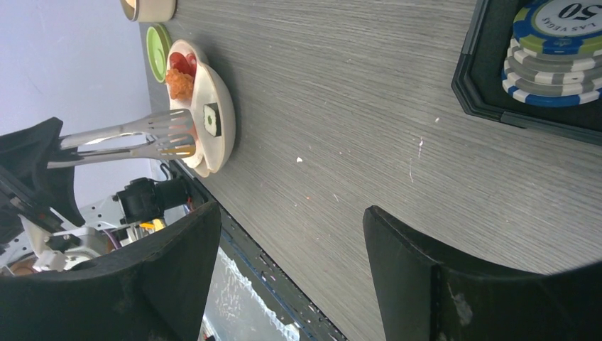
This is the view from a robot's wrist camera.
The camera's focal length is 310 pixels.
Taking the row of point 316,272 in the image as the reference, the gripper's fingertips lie above it.
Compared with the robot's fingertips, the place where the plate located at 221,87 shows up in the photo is higher.
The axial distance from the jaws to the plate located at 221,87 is 27 cm.
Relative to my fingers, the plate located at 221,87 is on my left.
